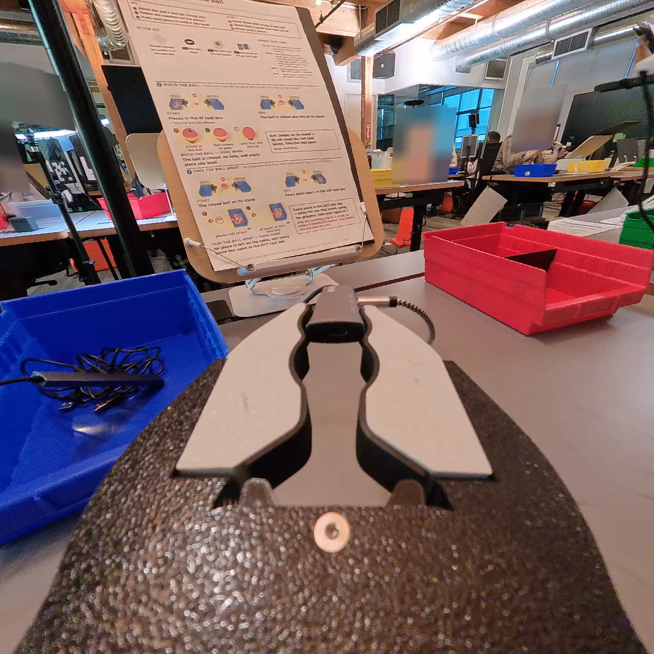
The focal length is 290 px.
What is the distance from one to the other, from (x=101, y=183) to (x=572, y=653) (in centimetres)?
89.9

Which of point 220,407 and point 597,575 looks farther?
point 220,407

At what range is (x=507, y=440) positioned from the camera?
0.067m

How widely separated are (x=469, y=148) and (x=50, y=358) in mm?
5606

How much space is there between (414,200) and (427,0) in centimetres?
379.4

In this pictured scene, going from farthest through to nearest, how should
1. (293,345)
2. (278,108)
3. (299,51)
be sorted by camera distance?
1. (299,51)
2. (278,108)
3. (293,345)

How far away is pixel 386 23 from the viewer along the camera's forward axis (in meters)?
4.412

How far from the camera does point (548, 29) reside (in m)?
5.017

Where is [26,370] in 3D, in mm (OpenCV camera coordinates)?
(-353, 53, 351)

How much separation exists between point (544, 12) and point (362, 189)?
694.6cm

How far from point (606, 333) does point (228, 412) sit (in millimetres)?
556

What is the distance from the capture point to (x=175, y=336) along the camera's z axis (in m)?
0.477

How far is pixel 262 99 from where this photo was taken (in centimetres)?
47.6

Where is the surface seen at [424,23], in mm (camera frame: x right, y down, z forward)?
(1410, -4360, 4256)

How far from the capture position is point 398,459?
0.211 ft

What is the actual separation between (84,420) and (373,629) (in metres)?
0.395

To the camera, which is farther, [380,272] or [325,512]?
[380,272]

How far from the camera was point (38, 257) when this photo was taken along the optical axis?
1.410 metres

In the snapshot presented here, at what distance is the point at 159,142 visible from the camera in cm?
41.6

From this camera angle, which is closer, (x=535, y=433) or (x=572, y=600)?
(x=572, y=600)

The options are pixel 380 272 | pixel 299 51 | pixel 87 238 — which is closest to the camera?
pixel 299 51

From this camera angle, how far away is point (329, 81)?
528 millimetres

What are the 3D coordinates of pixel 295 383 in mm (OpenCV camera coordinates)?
(-9, 17, 84)
